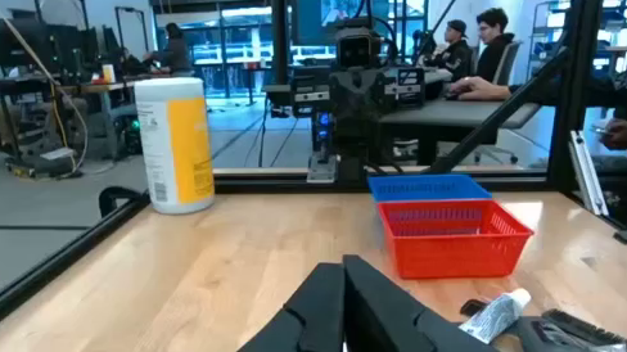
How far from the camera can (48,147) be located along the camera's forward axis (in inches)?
154.91

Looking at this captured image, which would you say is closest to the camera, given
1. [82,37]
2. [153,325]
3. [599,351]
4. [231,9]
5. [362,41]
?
[599,351]

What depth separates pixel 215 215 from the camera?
0.68 metres

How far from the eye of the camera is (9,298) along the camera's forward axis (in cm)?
42.8

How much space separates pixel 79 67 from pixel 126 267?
3.81m

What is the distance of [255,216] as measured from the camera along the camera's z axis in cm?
67.2

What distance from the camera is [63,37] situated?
3606 millimetres

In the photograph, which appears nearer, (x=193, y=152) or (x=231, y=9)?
(x=193, y=152)

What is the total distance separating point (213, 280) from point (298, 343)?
441 mm

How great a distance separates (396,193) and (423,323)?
58.7cm

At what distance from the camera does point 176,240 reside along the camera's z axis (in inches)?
23.10

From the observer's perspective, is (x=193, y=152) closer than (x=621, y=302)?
No

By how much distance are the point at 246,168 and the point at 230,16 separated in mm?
3861

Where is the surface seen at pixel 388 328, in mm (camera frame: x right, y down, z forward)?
(12, 25, 68)

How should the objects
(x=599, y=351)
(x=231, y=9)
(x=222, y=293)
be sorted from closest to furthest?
1. (x=599, y=351)
2. (x=222, y=293)
3. (x=231, y=9)

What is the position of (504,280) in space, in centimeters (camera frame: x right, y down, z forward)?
(21.0, 11.6, 45.7)

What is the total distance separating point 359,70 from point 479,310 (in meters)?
0.34

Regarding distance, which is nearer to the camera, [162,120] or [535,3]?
[162,120]

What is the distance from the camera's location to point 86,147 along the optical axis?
395.3cm

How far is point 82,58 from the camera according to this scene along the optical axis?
12.242 feet

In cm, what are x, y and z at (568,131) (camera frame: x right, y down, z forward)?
(42.4, -7.3, 70.6)

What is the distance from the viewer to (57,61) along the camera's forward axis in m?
3.53

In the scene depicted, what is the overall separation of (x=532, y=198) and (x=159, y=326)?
617 millimetres
